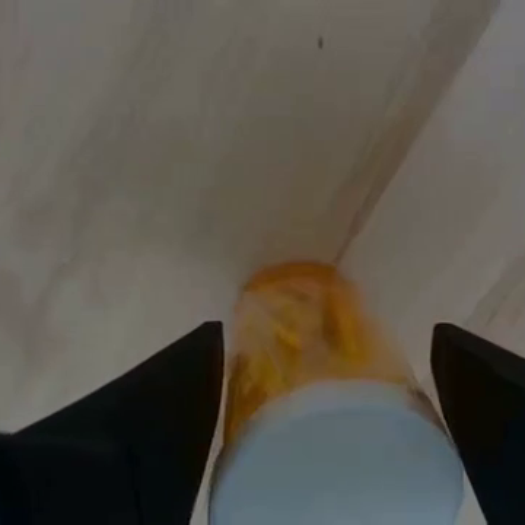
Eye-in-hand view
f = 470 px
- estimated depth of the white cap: 7.3 cm
